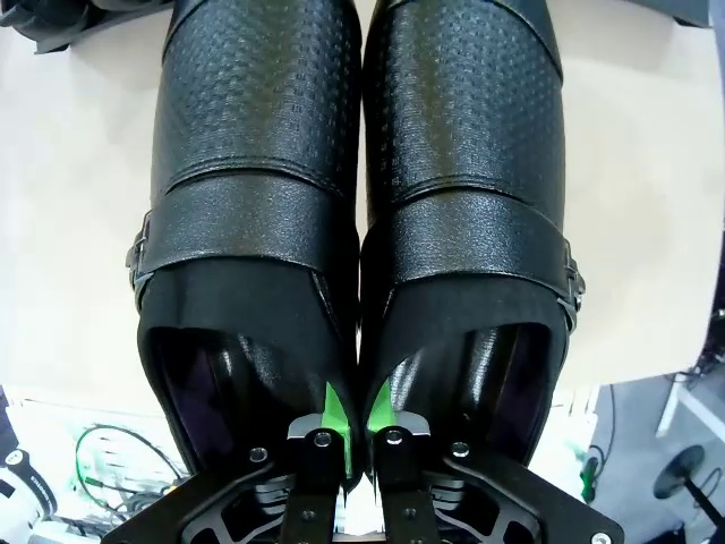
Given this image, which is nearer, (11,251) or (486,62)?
(486,62)

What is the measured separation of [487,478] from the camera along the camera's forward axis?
94 millimetres

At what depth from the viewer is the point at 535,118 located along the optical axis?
115mm

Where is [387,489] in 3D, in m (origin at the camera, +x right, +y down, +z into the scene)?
(0.006, 0.052, 0.092)

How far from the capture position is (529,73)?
0.380 ft

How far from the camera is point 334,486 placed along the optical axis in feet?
0.308

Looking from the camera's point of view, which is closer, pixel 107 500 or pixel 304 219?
pixel 304 219

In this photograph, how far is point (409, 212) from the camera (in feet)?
0.366

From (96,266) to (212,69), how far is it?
1.091ft

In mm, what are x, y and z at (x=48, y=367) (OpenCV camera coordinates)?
(-378, 108, 385)

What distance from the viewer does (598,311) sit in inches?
14.57

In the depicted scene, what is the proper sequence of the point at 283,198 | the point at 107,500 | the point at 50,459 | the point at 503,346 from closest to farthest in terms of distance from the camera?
the point at 283,198, the point at 503,346, the point at 50,459, the point at 107,500

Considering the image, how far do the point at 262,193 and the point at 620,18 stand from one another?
16.31 inches

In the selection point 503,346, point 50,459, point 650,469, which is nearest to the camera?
point 503,346

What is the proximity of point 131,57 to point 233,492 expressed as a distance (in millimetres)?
381

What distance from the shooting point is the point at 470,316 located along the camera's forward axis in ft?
0.327

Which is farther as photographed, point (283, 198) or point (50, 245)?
point (50, 245)

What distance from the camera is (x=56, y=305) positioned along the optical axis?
36.5cm

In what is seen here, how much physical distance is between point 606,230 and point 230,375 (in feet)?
1.192

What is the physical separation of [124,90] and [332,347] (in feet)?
1.157

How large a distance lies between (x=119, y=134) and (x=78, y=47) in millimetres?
117

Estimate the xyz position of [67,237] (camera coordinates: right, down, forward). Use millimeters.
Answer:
(-303, -42, 346)

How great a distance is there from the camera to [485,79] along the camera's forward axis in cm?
11.1
